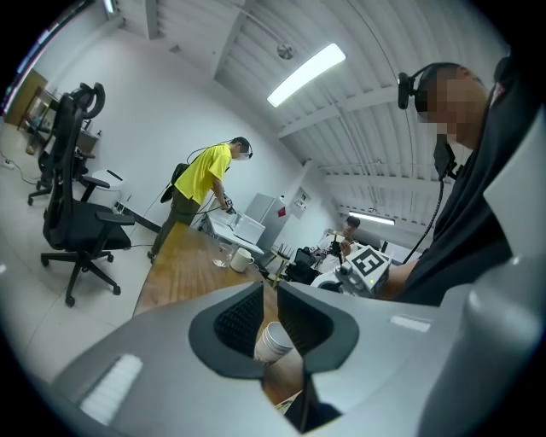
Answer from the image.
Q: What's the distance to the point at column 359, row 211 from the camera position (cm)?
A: Roughly 349.2 centimetres from the viewpoint.
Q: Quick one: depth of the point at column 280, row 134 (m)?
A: It's roughly 2.335 metres from the lens.
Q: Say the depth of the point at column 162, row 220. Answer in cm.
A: Roughly 166.8 centimetres.
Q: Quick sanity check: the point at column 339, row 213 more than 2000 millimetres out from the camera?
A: Yes.
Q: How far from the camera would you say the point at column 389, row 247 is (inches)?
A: Somewhere near 161.0 inches.
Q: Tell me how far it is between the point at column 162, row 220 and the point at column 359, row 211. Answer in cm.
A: Looks like 477.0 centimetres.
